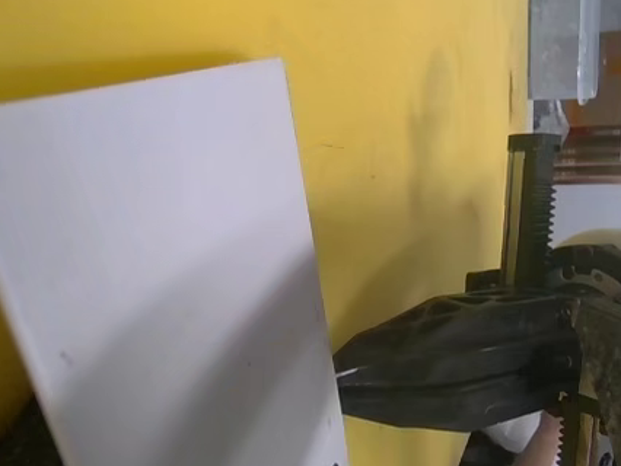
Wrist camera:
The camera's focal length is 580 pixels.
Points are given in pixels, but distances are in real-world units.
d(the spot at pixel (67,125), the spot at pixel (239,340)) ... 3.4 cm
lens-to-spot at pixel (239,340) distance ... 7.5 cm
the spot at pixel (252,12) range from camera ... 9.8 cm
deeper of the spot at pixel (319,12) and the spot at pixel (67,125) ... The spot at pixel (319,12)
lens-to-spot at pixel (3,443) distance ... 6.1 cm
the spot at pixel (26,24) camera distance ... 6.2 cm
Euclidean distance the spot at pixel (26,24) to the spot at pixel (379,140) ... 10.3 cm
